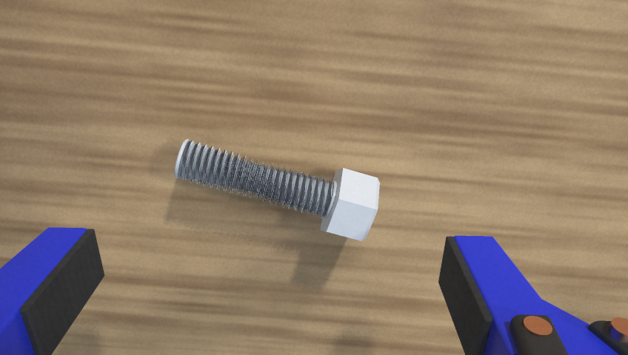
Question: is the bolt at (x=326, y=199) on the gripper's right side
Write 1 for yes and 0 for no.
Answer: 1

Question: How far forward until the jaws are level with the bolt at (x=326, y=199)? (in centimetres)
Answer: 2.2

